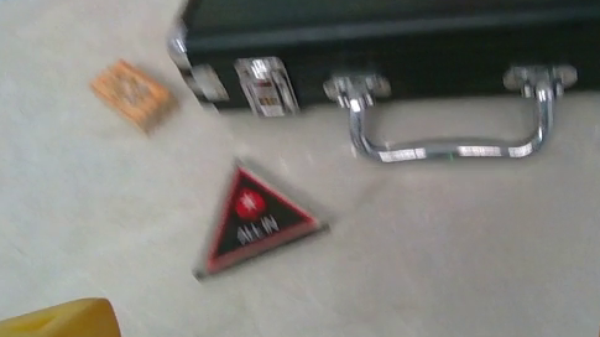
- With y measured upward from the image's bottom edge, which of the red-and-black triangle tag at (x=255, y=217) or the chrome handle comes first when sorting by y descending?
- The chrome handle.
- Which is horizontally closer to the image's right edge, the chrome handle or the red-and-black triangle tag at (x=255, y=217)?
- The chrome handle.
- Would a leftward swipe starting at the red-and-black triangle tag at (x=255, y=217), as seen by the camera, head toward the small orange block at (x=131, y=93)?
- Yes.
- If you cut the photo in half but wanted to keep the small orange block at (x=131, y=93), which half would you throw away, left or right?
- Right.
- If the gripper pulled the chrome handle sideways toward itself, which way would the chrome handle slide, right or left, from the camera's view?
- Left.
